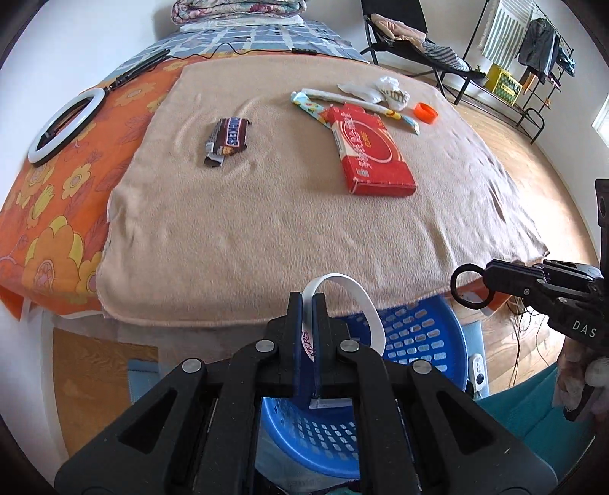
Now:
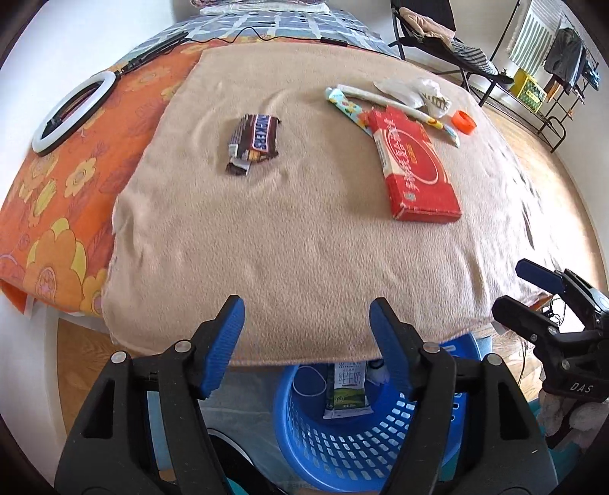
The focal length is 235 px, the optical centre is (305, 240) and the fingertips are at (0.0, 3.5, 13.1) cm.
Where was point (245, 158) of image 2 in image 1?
[219, 153]
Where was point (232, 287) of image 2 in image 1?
[209, 255]
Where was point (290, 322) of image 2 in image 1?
[257, 280]
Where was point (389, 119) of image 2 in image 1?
[346, 112]
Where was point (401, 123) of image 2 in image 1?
[358, 115]
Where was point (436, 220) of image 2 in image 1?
[392, 193]
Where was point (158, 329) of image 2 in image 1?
[146, 297]
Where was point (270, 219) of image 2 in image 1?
[241, 200]
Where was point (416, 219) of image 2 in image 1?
[372, 193]
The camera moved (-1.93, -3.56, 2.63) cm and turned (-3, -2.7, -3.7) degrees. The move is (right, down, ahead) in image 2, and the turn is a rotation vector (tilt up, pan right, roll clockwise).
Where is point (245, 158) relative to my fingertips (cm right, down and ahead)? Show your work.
In image 1: (219, 153)
Lens distortion: too large to triangulate
Depth by eye ≈ 19.5 cm
Right of the camera ≈ -5.4 cm
Down from the camera ≈ -7.3 cm
Offset = (right, down, depth) − fingertips = (-5.4, -7.3, 19.5) − (0.0, 3.5, 13.1) = (-5.4, -10.8, 6.4) cm
Between the fingers? no
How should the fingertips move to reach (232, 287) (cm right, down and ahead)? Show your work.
In image 1: (209, 255)
Lens distortion: small
Corrected for the turn = (209, 255) rotated by (3, 2.7, 3.7) degrees = (221, 237)
Parallax in y = 237 − 287 = -50 px
Pixels from centre = 237 − 240 = -3 px
Depth = (focal length × move down − pixels from centre × move ahead) / parallax = (235 × (-3.56) − (-3) × 2.63) / (-50) = (-836.6 − (-7.89)) / (-50) = -828.71 / (-50) = 16.6 cm
Right of the camera ≈ -5.4 cm
Down from the camera ≈ 3.5 cm
Offset = (right, down, depth) − fingertips = (-5.4, 3.5, 16.6) − (0.0, 3.5, 13.1) = (-5.4, 0.0, 3.5) cm
Between the fingers? no
